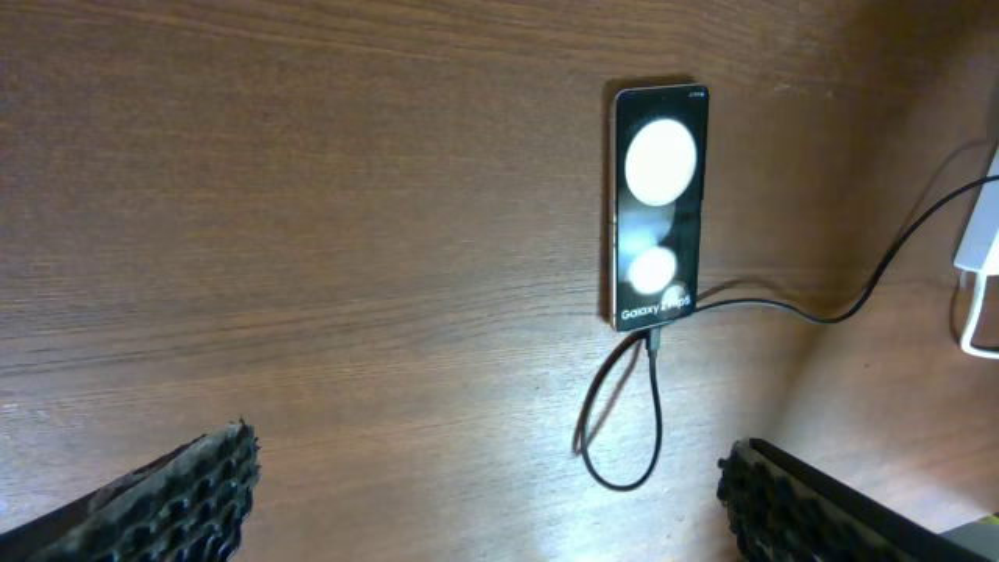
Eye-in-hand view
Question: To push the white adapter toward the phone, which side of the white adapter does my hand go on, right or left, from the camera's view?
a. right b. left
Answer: a

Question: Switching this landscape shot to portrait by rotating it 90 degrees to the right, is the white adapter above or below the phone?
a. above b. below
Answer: b

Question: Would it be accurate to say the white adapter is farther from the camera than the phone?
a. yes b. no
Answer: a

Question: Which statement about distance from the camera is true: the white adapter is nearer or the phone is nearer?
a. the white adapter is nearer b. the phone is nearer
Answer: b

